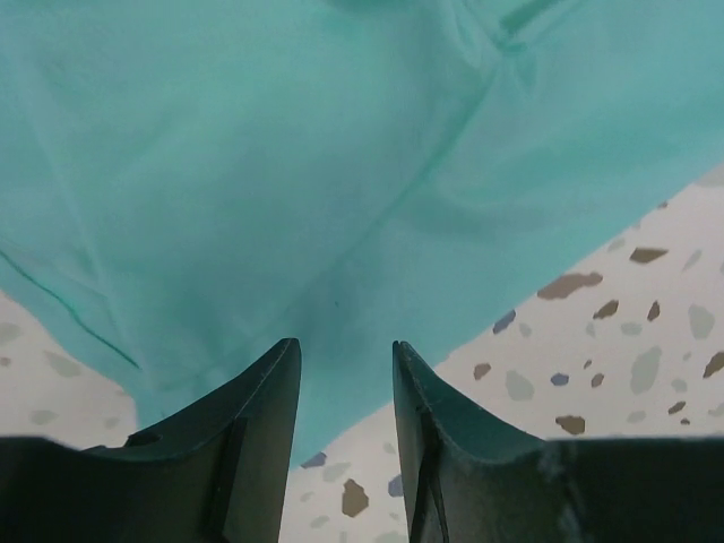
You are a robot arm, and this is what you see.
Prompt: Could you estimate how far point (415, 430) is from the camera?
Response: Maybe 8.3 centimeters.

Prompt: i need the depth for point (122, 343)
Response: The camera is 19.5 centimeters from point (122, 343).

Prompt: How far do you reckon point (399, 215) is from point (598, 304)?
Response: approx 10.8 centimeters

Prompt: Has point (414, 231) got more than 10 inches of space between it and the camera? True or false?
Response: false

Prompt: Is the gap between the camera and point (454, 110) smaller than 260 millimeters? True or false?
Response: true

